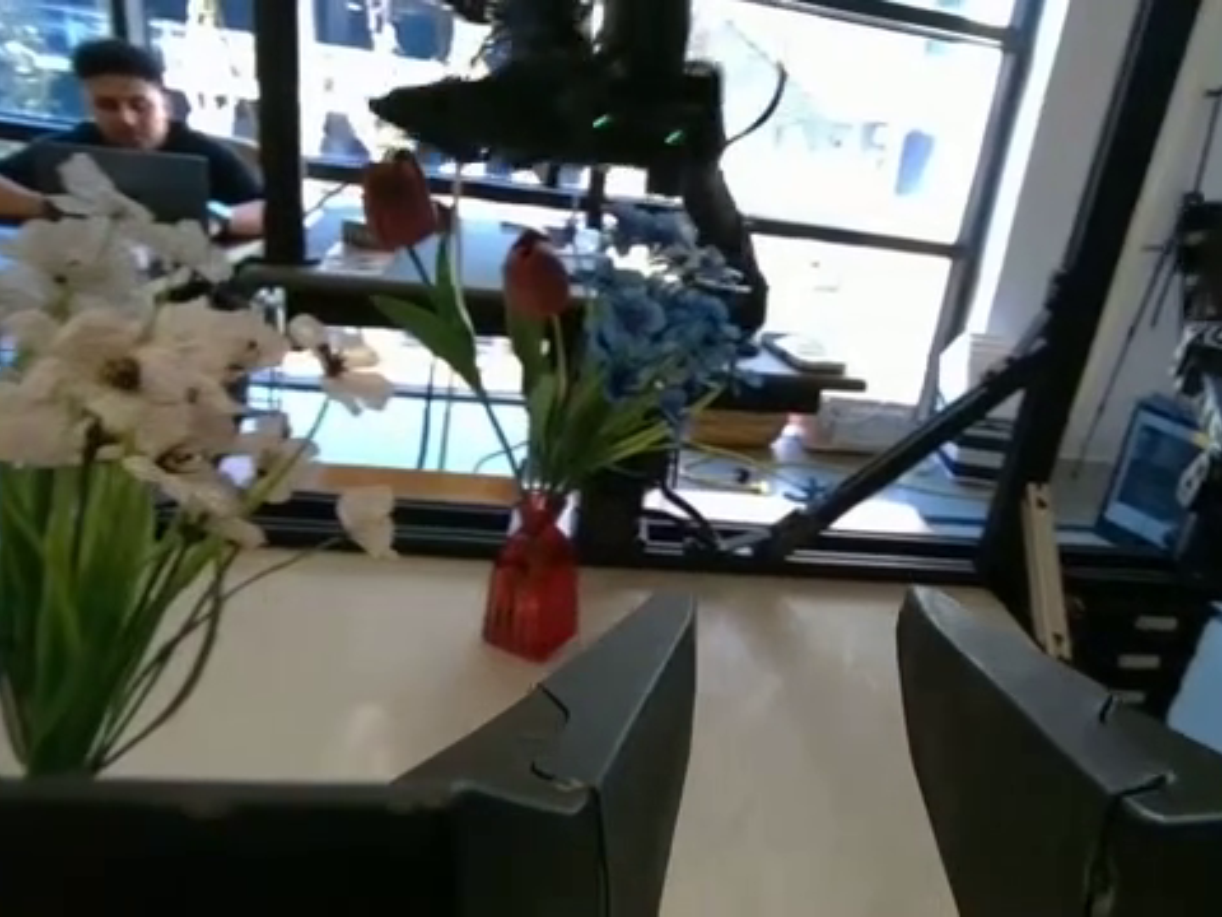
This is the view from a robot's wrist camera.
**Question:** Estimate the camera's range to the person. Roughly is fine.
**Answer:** 2.1 meters

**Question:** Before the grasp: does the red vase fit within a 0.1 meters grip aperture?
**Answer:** yes

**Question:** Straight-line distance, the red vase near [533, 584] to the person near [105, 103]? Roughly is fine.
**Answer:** 2.3 meters

